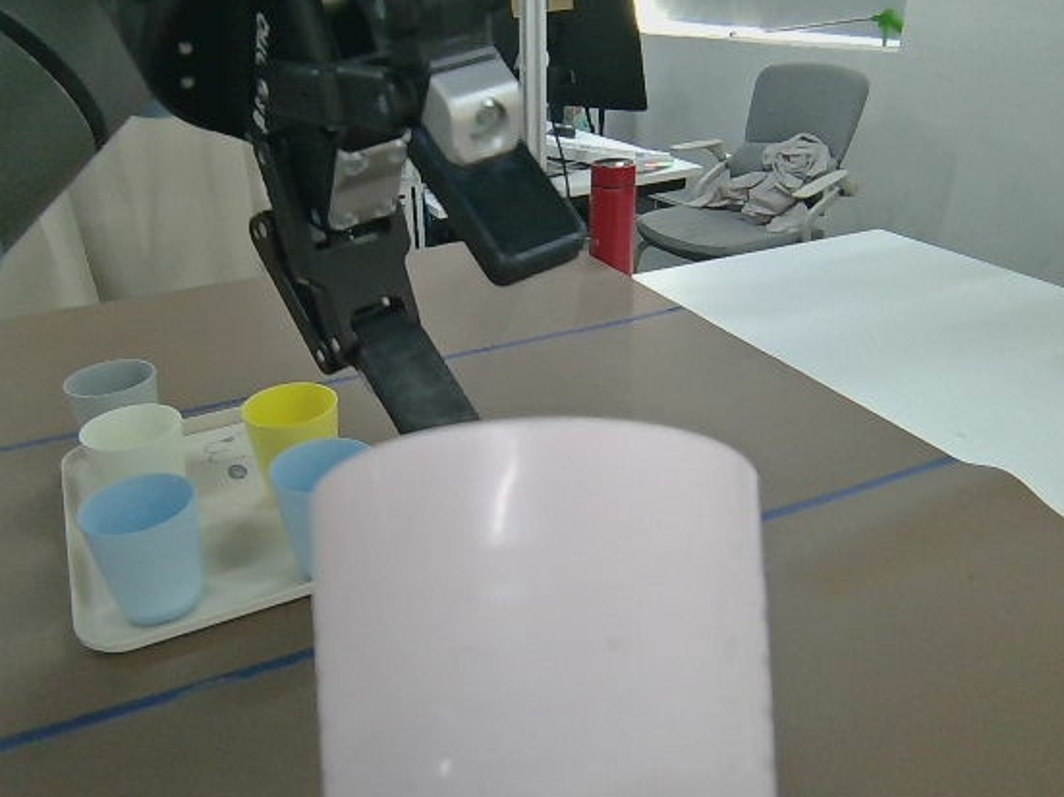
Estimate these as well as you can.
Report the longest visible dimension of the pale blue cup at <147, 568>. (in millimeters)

Around 103 millimeters.

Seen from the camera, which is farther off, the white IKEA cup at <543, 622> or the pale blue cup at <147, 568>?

The pale blue cup.

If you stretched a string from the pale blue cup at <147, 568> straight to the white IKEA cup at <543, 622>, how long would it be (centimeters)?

Around 51.2 centimeters.

